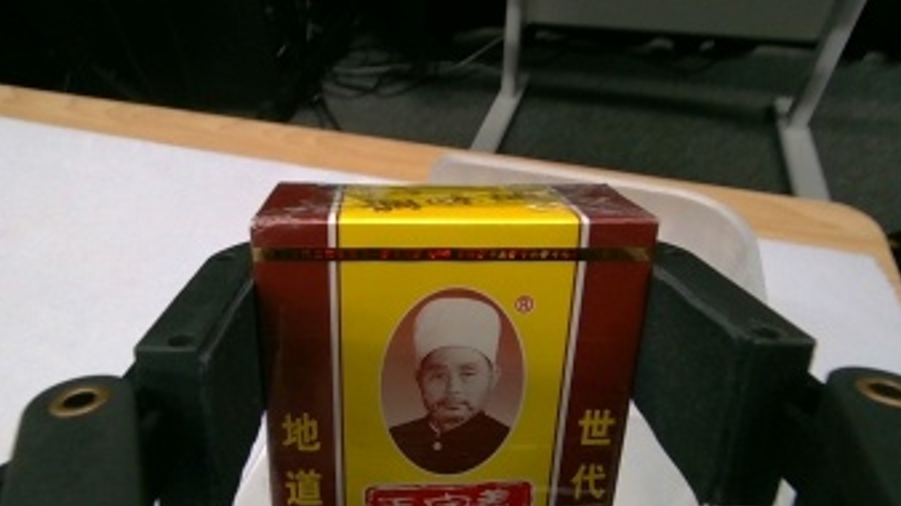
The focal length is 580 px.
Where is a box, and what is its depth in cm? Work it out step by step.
Location: (449, 296)
Edge pixels: (267, 370), (633, 370)
Size in pixels = 633 - 267 = 366 px
Real size ≈ 5.6 cm
Distance from the camera = focal length × real size / size in pixels = 580 × 5.6 / 366 = 8.9 cm
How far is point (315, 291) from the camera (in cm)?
8.5
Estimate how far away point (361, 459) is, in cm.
9.3
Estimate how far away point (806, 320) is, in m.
0.289
